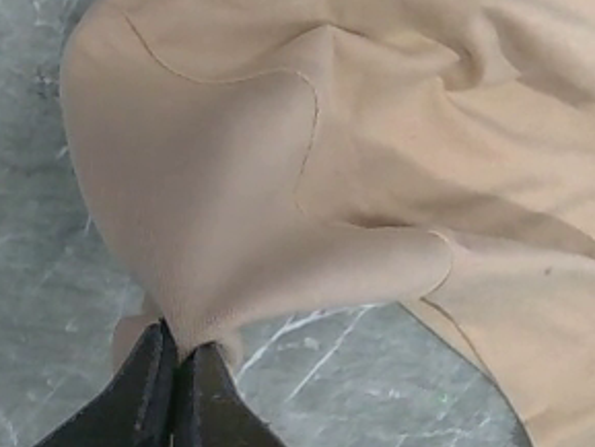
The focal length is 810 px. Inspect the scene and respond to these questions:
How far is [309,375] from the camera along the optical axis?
389 millimetres

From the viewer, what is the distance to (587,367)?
1.481ft

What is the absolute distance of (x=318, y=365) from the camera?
390mm

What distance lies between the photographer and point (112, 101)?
0.295 meters

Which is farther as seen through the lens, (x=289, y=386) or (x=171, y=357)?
(x=289, y=386)

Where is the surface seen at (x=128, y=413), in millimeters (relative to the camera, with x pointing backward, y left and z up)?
(-98, 21, -24)

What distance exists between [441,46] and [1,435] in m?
0.252

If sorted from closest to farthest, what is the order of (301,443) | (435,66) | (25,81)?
(25,81) < (435,66) < (301,443)

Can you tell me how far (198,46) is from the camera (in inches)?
12.54

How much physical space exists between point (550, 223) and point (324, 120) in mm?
145

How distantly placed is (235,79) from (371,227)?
97mm

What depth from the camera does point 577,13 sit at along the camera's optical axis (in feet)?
1.206

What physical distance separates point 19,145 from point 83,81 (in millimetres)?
36

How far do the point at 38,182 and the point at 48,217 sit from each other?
0.015 metres

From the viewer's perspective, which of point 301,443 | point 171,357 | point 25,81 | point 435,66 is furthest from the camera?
point 301,443

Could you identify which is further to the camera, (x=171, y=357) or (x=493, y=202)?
(x=493, y=202)

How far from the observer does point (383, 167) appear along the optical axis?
0.371 m

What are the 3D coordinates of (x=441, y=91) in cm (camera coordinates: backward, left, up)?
(-37.3, -6.4, 5.9)

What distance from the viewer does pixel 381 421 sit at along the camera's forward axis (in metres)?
0.415

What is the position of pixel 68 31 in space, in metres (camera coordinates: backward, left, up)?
(-0.301, 0.087, 0.073)

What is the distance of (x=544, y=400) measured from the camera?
1.489 feet

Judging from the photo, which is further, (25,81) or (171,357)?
(25,81)

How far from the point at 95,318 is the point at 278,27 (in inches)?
5.60
